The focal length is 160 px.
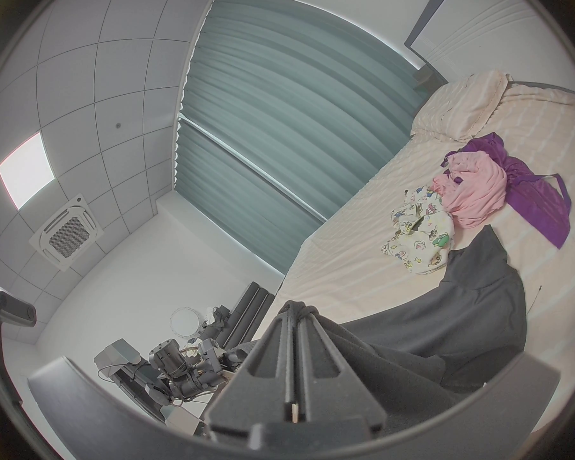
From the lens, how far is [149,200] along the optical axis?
96.93 inches

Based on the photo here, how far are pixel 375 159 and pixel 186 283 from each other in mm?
3235

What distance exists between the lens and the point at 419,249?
0.358m

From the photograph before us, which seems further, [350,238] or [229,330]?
[229,330]

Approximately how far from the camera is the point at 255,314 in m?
2.489

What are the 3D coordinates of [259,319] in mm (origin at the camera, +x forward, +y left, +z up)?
(2456, 460, -1439)

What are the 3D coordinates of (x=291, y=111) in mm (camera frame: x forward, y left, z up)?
(1410, -32, 1161)

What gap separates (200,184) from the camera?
2.534m

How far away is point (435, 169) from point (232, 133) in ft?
6.616

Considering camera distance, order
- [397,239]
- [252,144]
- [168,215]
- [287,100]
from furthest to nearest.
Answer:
[168,215] → [252,144] → [287,100] → [397,239]

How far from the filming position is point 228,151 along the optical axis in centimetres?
195.2

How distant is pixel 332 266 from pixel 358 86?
147.9cm

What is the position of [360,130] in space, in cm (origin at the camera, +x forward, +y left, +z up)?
(129.0, -66.2, 90.3)

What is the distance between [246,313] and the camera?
7.952 feet

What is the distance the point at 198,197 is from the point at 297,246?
6.487 feet

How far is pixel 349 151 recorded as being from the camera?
1.445 metres

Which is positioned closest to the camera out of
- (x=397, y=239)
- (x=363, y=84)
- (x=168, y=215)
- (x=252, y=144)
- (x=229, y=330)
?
(x=397, y=239)

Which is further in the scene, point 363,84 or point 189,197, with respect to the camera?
point 189,197

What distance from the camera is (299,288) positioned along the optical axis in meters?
1.085

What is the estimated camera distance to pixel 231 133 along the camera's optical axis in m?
1.784

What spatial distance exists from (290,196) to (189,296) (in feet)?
7.588

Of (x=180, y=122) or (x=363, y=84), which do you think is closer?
(x=363, y=84)

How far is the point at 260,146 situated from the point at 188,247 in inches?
89.54
